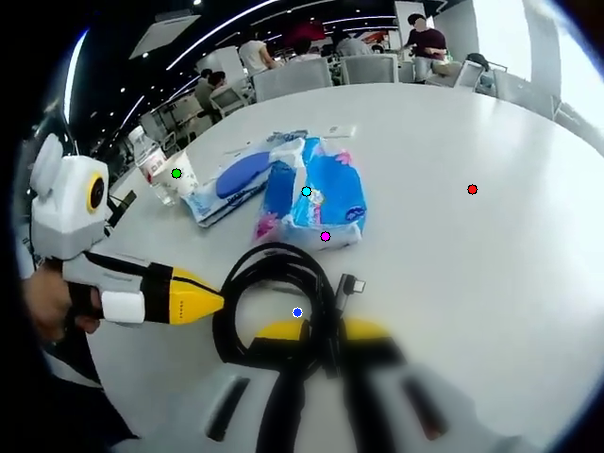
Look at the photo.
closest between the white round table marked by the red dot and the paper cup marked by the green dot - the white round table
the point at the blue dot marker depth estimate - 145 mm
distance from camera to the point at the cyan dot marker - 166 mm
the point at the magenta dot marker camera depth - 159 mm
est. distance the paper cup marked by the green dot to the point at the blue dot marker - 284 mm
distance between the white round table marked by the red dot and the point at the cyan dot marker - 196 mm
